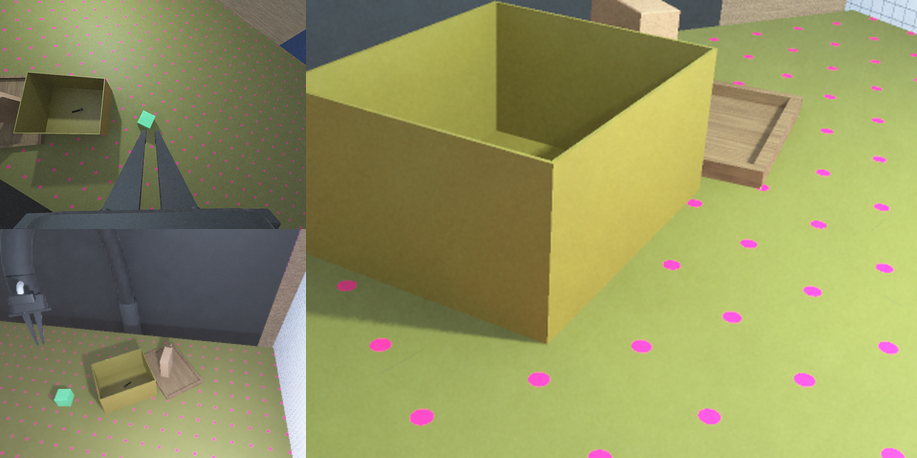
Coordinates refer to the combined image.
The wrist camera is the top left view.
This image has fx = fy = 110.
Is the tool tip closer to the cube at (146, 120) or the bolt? cube
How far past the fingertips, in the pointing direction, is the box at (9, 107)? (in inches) 6.2
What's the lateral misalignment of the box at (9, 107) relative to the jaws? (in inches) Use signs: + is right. -14.2
